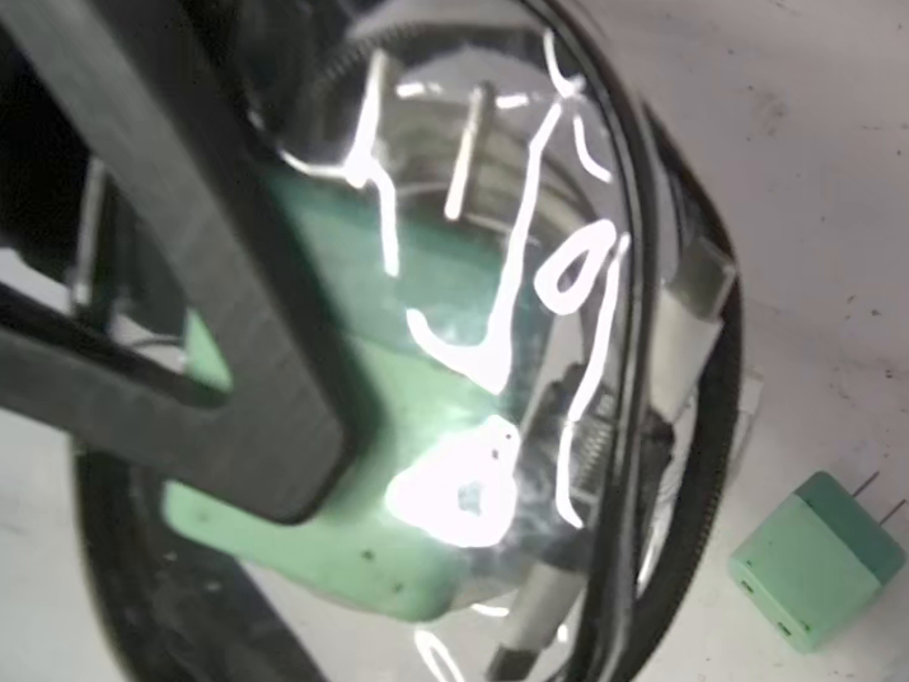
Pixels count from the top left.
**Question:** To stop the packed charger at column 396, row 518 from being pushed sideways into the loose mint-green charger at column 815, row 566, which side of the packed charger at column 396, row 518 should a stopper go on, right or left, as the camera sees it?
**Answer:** right

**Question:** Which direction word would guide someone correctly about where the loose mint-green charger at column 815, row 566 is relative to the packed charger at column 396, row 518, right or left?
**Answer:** right

